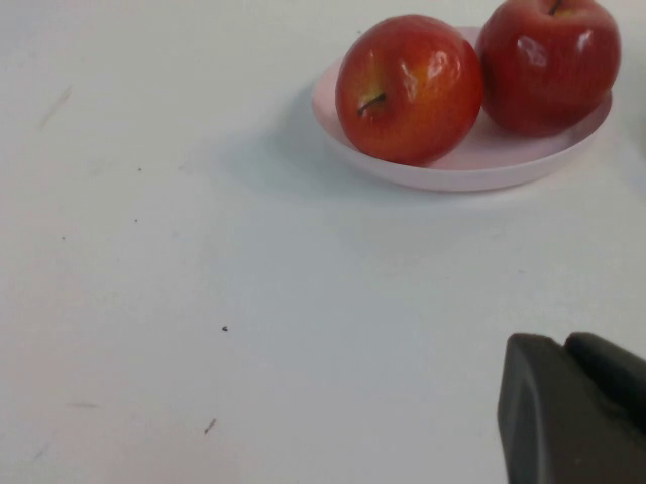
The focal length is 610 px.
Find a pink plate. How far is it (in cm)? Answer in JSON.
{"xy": [495, 158], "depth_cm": 35.7}
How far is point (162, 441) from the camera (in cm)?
24.7
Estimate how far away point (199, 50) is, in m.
0.514
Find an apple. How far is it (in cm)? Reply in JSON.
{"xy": [409, 83], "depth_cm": 30.5}
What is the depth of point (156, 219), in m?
0.353
